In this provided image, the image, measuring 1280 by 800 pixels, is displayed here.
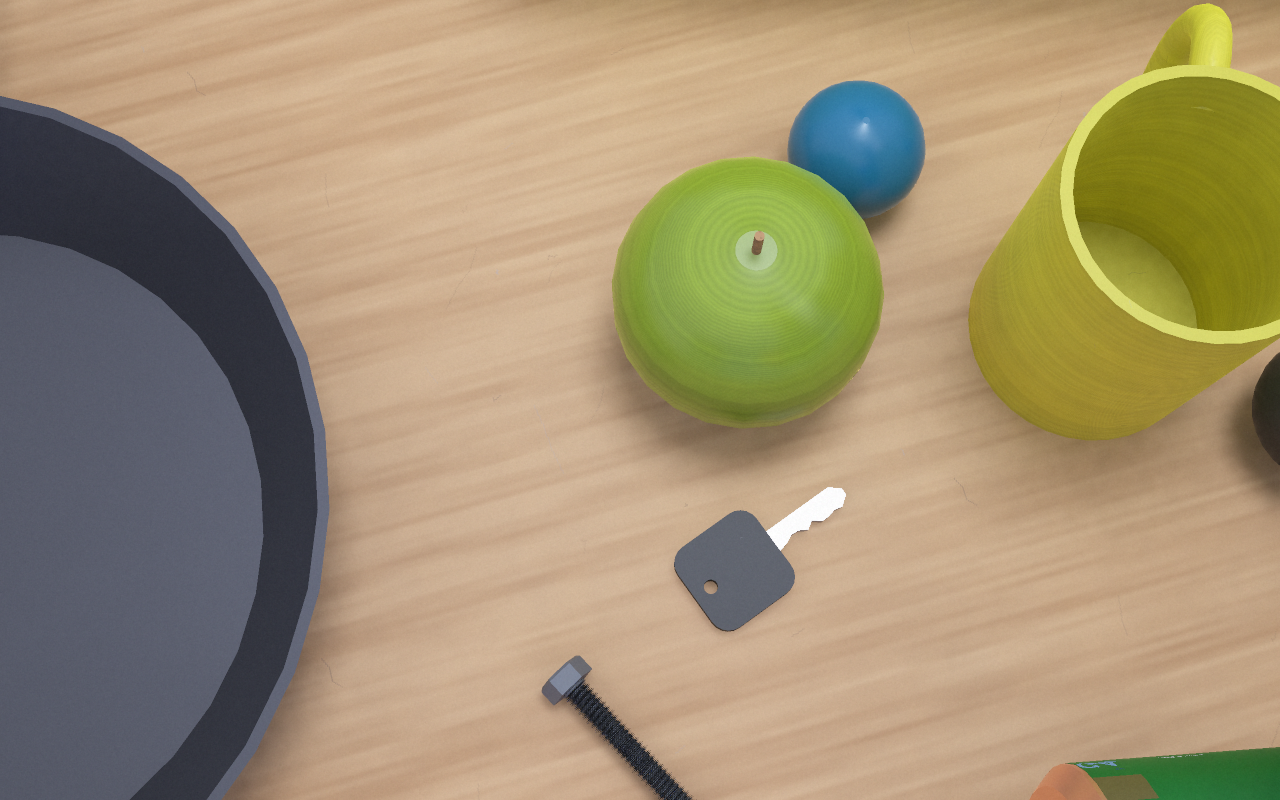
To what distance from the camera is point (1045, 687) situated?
40.7 cm

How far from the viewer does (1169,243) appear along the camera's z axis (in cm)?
42.8

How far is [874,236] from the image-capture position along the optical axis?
0.441 metres

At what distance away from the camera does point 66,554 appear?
0.412 meters

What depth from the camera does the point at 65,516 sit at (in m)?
0.415

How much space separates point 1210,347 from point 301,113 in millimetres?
272

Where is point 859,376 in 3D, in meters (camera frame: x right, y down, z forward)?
(0.064, -0.007, 0.430)

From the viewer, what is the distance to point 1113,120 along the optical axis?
36.1 cm

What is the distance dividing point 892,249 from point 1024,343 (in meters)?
0.064

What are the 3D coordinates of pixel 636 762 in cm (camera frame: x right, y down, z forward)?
(-0.1, 9.7, 39.4)

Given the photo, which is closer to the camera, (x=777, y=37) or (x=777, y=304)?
(x=777, y=304)

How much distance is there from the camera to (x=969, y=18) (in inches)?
18.07

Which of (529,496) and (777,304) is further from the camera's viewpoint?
(529,496)

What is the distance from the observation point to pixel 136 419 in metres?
0.422

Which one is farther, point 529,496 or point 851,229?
point 529,496

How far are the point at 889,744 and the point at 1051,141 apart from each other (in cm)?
18.9

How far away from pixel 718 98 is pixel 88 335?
7.91 inches

